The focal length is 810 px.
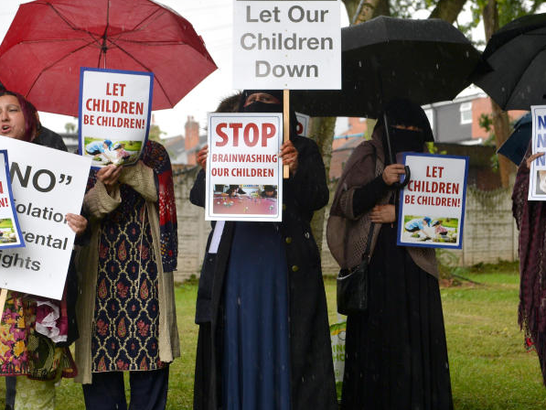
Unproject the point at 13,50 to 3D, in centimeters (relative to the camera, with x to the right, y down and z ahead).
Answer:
(-161, -96, 507)

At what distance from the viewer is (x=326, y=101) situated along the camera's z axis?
5.87m

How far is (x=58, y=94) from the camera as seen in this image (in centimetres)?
516

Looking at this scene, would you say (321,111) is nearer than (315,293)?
No

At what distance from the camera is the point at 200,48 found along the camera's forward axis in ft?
17.0

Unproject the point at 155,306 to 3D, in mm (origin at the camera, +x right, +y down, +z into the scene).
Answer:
(-703, 607, 4901)

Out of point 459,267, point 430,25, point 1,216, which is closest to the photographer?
point 1,216

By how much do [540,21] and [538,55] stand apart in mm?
552

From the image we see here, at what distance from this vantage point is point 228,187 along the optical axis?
4.36m

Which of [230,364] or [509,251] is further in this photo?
[509,251]

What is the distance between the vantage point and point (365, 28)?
517 centimetres

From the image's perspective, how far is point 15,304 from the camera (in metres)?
4.46

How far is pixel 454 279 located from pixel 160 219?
1241 cm

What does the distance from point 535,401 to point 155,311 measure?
3.16 meters

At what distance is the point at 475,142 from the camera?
45.8 m

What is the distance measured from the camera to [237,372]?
177 inches

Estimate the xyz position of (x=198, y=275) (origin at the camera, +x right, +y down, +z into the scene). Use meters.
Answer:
(-1.50, 1.40, 16.34)

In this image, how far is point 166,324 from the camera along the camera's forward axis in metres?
4.87

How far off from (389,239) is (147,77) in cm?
191

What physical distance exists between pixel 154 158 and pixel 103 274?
755 millimetres

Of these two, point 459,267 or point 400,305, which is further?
point 459,267

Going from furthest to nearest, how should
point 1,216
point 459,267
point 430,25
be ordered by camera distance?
1. point 459,267
2. point 430,25
3. point 1,216

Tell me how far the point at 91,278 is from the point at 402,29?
2.43 metres
